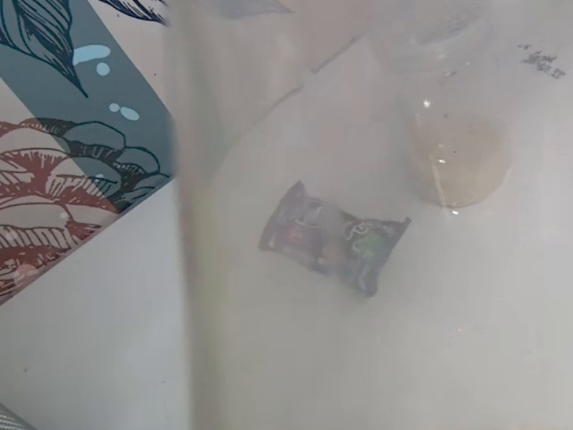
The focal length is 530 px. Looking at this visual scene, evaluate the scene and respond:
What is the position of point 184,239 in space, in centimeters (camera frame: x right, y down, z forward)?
(-6.8, 1.7, 44.0)

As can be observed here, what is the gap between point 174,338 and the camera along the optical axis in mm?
408

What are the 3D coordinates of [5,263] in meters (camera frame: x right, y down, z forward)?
(-0.220, 0.038, 0.552)

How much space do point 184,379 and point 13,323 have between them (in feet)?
0.576

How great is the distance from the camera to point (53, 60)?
51.8cm

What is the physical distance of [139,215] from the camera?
52.9 centimetres

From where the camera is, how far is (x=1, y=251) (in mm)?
548

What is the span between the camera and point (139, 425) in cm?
37.0

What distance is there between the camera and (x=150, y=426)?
36.6 cm

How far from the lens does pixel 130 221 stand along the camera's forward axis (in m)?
0.526

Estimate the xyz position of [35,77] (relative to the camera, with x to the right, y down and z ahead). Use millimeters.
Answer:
(-188, -104, 517)

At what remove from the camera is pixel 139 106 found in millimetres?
560

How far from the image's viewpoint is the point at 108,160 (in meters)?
0.562
